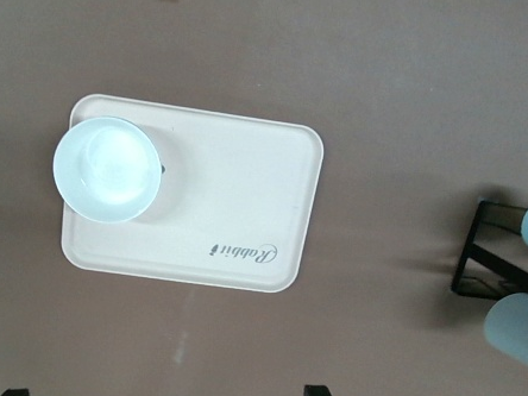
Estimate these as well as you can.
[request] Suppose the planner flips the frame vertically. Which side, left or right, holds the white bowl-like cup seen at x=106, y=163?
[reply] left
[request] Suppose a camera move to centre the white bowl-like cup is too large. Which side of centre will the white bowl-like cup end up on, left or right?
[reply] right
